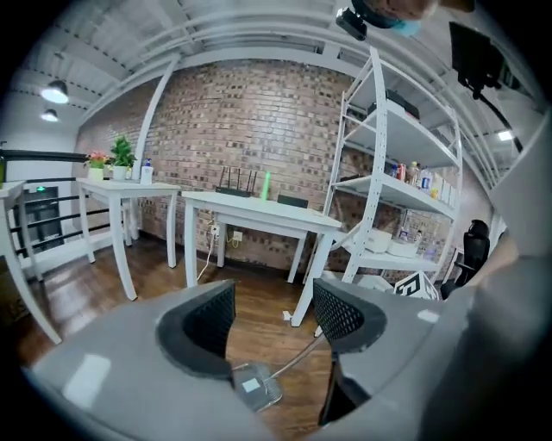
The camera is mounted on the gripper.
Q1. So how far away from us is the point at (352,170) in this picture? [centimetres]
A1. roughly 108.5 cm

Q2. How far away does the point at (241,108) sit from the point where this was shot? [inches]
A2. roughly 40.0 in

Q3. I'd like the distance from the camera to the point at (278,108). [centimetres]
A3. roughly 101.0 cm

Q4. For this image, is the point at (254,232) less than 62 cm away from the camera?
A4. nope

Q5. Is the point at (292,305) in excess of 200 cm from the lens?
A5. nope

